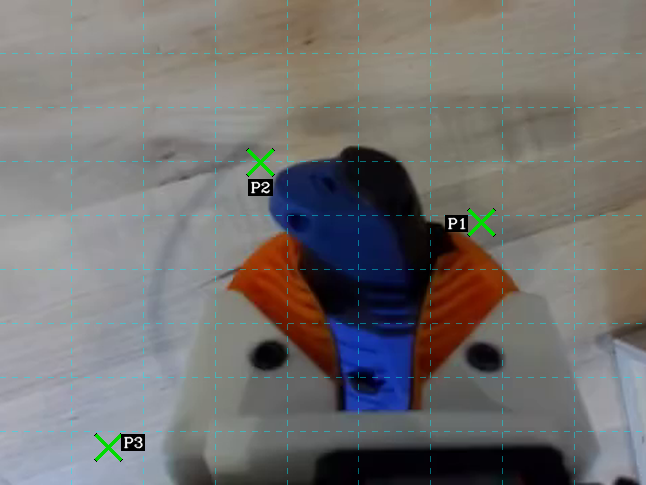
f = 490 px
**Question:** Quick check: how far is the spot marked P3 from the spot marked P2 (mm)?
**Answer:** 201

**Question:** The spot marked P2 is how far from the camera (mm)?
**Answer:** 326

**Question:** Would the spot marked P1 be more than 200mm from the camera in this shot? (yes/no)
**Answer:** yes

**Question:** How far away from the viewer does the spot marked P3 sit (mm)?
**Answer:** 319

